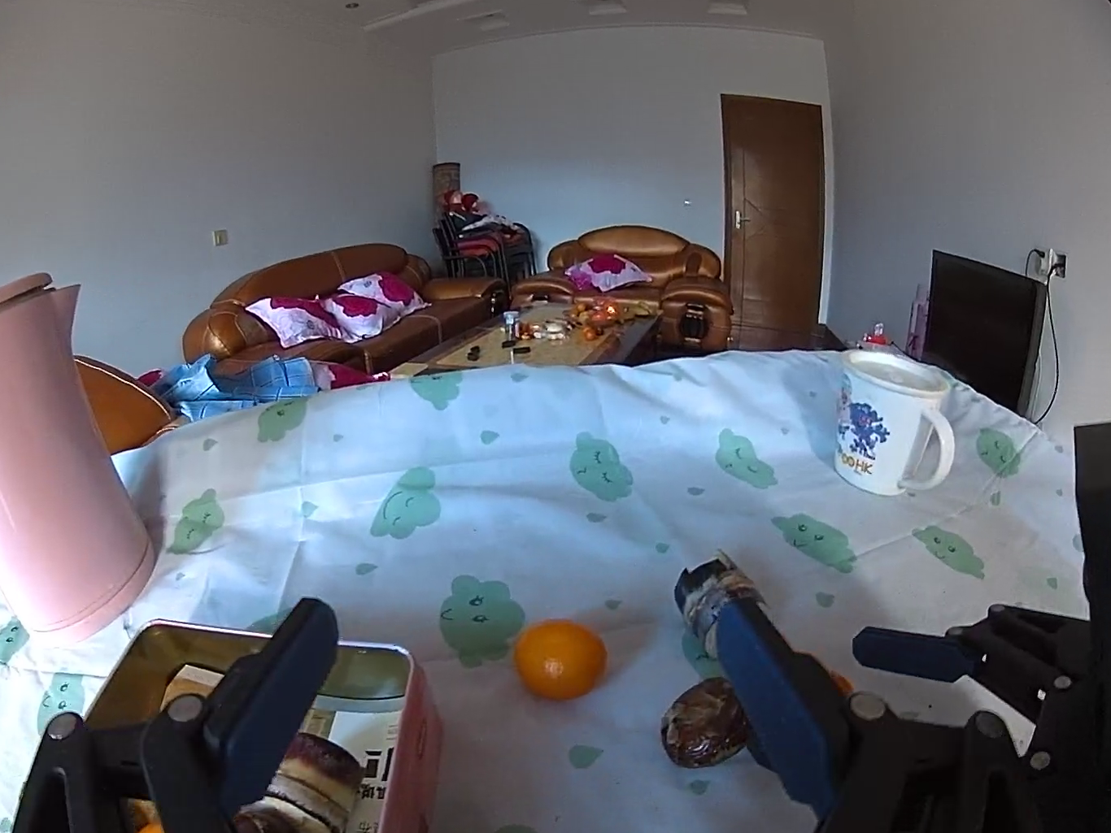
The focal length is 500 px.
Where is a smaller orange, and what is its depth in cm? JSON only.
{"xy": [559, 656], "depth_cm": 19.6}
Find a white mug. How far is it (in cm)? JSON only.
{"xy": [888, 414], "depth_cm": 29.2}
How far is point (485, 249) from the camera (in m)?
3.69
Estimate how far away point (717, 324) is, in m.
2.95
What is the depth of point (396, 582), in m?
0.28
